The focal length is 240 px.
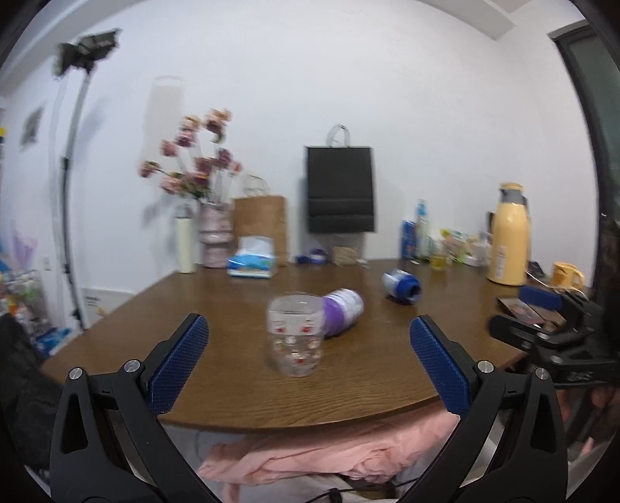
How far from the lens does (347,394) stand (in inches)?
8.95

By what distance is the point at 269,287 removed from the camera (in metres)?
0.626

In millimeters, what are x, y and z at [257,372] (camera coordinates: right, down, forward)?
(-64, 159, 267)

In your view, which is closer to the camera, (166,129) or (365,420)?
(365,420)

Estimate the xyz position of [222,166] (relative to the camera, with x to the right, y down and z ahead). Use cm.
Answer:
(-28.8, -26.9, 73.5)

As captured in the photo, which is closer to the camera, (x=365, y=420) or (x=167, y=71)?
(x=365, y=420)

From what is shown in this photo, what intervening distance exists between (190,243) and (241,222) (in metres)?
0.218

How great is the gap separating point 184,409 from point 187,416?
0.038 ft

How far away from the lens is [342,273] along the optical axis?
773 mm

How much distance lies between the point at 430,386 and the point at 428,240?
2.835ft

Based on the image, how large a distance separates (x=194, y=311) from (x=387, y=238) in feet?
2.761

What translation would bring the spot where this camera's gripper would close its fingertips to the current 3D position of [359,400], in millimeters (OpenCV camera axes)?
(56, 132, 84)

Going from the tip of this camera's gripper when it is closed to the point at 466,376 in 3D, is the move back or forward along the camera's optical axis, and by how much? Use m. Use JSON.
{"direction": "back", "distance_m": 0.070}

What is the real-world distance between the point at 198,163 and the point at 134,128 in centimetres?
56.7

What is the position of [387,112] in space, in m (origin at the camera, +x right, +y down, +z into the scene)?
(0.366, -0.619, 0.935)

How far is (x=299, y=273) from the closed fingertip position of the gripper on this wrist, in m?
0.660

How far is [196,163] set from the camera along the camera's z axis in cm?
68.8

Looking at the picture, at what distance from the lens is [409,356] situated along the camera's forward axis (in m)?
0.289

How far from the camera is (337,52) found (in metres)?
0.868

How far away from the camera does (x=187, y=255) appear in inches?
29.60

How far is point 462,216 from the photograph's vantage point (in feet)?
3.455

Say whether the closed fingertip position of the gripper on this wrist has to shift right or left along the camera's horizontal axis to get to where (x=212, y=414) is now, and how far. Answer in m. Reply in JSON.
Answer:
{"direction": "left", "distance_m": 0.098}

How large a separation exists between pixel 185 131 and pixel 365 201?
0.680 m

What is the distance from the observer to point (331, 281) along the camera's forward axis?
0.692m

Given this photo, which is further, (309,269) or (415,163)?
(415,163)
